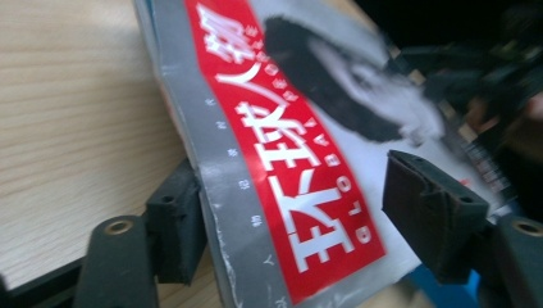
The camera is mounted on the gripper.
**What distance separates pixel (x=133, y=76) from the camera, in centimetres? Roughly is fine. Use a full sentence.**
Measured from the camera, pixel (x=133, y=76) is 18 cm away.

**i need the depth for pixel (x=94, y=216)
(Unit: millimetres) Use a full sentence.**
Pixel (x=94, y=216) appears at a camera distance of 123 mm.

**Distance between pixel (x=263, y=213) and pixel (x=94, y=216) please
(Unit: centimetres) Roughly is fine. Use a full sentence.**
The distance from pixel (x=263, y=213) to pixel (x=94, y=216) is 8 cm.

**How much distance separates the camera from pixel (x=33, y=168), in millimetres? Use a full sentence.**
The distance from the camera to pixel (x=33, y=168) is 120 mm.

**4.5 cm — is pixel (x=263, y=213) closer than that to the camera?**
Nope.

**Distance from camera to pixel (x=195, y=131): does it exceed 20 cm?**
Nope.

